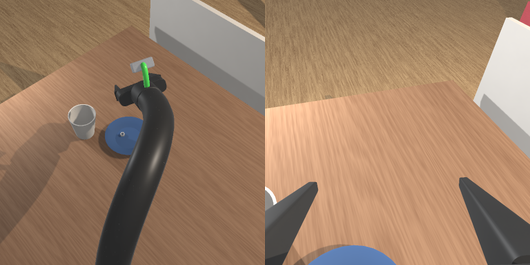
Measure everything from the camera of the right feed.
- Guess how far the spot at pixel (266, 54) is from the lens.
[A] 1.04m [B] 1.90m
- [B] 1.90m
- camera-to-spot at pixel (358, 72) minus camera-to-spot at pixel (481, 261)?
[A] 1.52m [B] 2.47m
- [A] 1.52m
- How much distance lies between the spot at pixel (409, 73) and the spot at pixel (481, 261), point to point?
[A] 3.72m [B] 1.72m
- [B] 1.72m
- I want to know how far the spot at pixel (454, 65) is from the camera.
[A] 2.98m [B] 2.05m
- [B] 2.05m
- How far is the spot at pixel (409, 73) from me, looking through this camera?
[A] 1.87m [B] 0.92m [C] 1.32m
- [A] 1.87m
